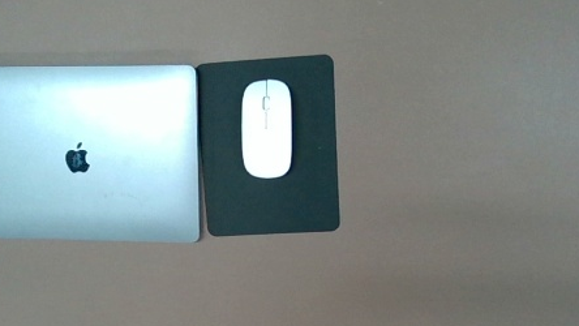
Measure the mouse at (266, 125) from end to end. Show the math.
Physical size ≈ 11.3 cm
Edges: (266, 80), (266, 177)
Size in pixels = 177 - 80 = 97 px
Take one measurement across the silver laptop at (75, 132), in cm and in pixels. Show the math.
Physical size ≈ 21.0 cm
Edges: (75, 66), (77, 238)
Size in pixels = √((77 - 75)² + (238 - 66)²) = 172 px
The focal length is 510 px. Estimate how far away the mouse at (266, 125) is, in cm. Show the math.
Distance from the camera = focal length · physical size / size in pixels = 510 · 11.3 / 97 = 59.4 cm
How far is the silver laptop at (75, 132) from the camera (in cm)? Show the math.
Distance from the camera = focal length · physical size / size in pixels = 510 · 21.0 / 172 = 62.3 cm
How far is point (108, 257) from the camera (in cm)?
64.9
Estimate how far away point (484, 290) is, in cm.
62.5
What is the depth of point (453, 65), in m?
0.579
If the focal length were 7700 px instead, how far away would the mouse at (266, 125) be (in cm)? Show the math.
Distance from the camera = focal length · physical size / size in pixels = 7700 · 11.3 / 97 = 897.0 cm
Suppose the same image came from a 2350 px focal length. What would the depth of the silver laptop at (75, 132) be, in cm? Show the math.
Distance from the camera = focal length · physical size / size in pixels = 2350 · 21.0 / 172 = 286.9 cm
